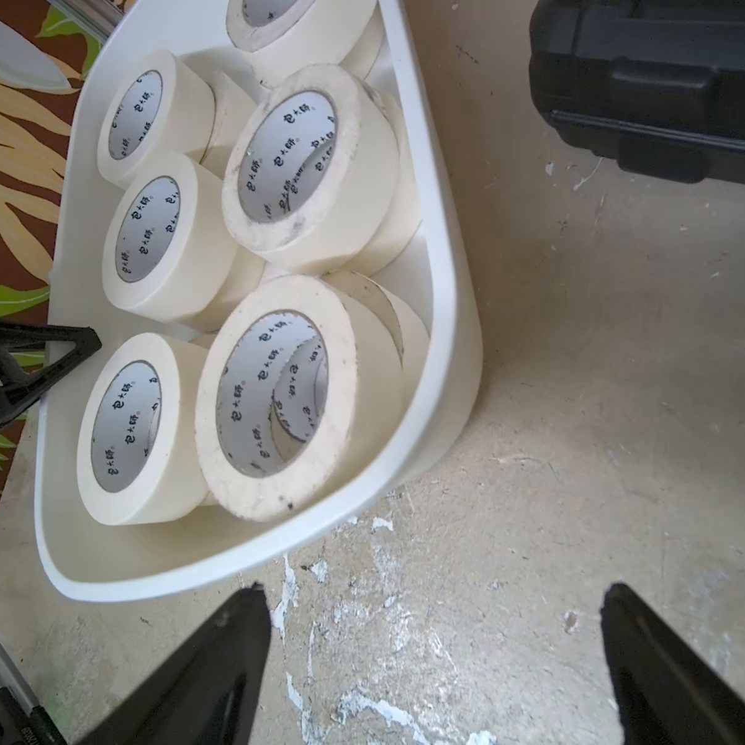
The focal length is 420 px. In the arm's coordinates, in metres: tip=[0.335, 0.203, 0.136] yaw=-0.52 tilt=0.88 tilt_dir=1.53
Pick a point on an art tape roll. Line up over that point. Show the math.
Art tape roll: pixel (296, 329)
Where the gripper would land: (557, 556)
Gap right in the image ≈ -0.103 m
Gap up in the image ≈ 0.099 m
Image right, in the arm's axes = (cos(yaw), sin(yaw)) = (cos(-0.52), sin(-0.52)) = (0.868, -0.497)
Image up, in the arm's axes = (-sin(yaw), cos(yaw)) = (0.497, 0.868)
Move = gap right · image right + gap up · image up = -0.103 · (0.868, -0.497) + 0.099 · (0.497, 0.868) = (-0.040, 0.137) m
Goal = tip + move = (0.335, 0.203) + (-0.040, 0.137) = (0.295, 0.340) m
Length of the move = √((-0.040)² + 0.137²) = 0.143 m
Lined up already (within 0.02 m)? 0.143 ≥ 0.02, so no
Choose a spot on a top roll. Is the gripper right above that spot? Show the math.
Top roll: pixel (159, 117)
Where the gripper would land: (557, 556)
Gap right in the image ≈ -0.241 m
Gap up in the image ≈ 0.270 m
Image right, in the arm's axes = (cos(yaw), sin(yaw)) = (cos(-0.52), sin(-0.52)) = (0.868, -0.497)
Image up, in the arm's axes = (-sin(yaw), cos(yaw)) = (0.497, 0.868)
Move = gap right · image right + gap up · image up = -0.241 · (0.868, -0.497) + 0.270 · (0.497, 0.868) = (-0.075, 0.354) m
Goal = tip + move = (0.335, 0.203) + (-0.075, 0.354) = (0.260, 0.557) m
Length of the move = √((-0.075)² + 0.354²) = 0.362 m
Lined up (within 0.02 m)? 0.362 ≥ 0.02, so no
